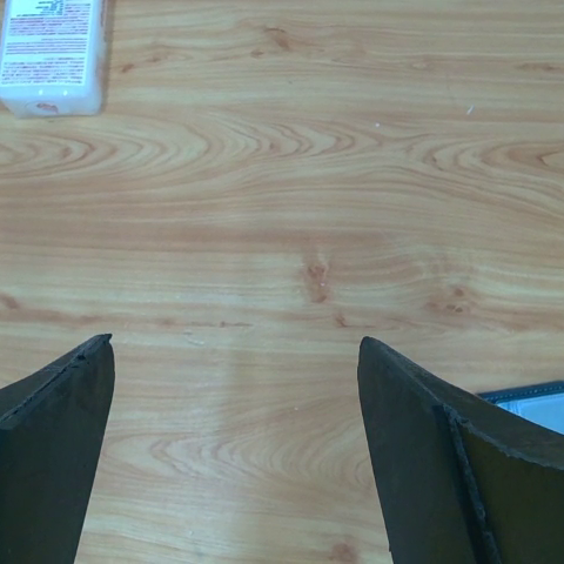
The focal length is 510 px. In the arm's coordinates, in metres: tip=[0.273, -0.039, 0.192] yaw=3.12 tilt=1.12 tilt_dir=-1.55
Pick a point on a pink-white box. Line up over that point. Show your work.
Pink-white box: at (51, 53)
Where the gripper would land: (260, 377)
Error right in the picture ≈ -0.144 m
Error up in the picture ≈ 0.219 m
Picture right, in the arm's axes = (cos(yaw), sin(yaw)) = (cos(3.12), sin(3.12)) = (-1.000, 0.022)
Picture up, in the arm's axes = (-sin(yaw), cos(yaw)) = (-0.022, -1.000)
Move = error right · picture right + error up · picture up = -0.144 · (-1.000, 0.022) + 0.219 · (-0.022, -1.000) = (0.139, -0.222) m
Target = tip + move = (0.273, -0.039) + (0.139, -0.222) = (0.412, -0.261) m
Length of the move = √(0.139² + (-0.222)²) = 0.262 m
Lined up before moving (within 0.02 m)? 0.262 ≥ 0.02, so no
